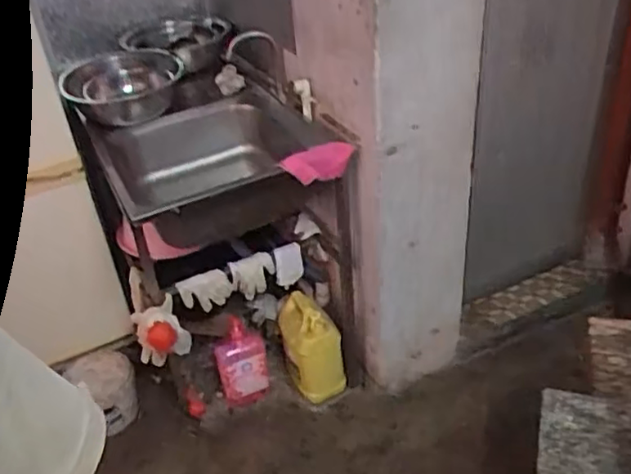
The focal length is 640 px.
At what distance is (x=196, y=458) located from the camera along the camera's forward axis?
69.51 inches

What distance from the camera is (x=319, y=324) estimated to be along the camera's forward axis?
1777mm

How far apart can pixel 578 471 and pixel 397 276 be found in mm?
925

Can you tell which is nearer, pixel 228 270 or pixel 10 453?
pixel 10 453

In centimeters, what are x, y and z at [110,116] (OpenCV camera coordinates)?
(-55.2, -32.5, 173.9)

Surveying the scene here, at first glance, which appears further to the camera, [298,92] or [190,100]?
[190,100]

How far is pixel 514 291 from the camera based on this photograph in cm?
204.3

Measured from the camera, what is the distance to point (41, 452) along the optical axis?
0.38m

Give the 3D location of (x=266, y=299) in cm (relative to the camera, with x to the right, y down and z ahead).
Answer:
(-15.8, 20.3, 208.9)

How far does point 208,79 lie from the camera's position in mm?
1894

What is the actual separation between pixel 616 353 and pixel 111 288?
4.419 ft

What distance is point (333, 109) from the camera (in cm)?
151.7

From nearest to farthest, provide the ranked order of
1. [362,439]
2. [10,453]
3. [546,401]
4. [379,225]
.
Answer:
[10,453]
[546,401]
[379,225]
[362,439]

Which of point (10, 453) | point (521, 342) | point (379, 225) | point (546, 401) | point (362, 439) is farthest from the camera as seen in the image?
point (521, 342)

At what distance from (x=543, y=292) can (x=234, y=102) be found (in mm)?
1132

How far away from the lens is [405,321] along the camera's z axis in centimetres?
172.8

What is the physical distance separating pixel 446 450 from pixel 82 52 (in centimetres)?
163.1

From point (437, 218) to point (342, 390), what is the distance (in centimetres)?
70.8

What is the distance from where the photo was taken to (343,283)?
1.84 m

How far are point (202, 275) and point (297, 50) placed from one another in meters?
0.64

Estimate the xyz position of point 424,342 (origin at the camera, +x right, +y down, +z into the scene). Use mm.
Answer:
(305, 293, 1801)

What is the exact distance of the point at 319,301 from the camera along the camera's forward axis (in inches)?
77.19
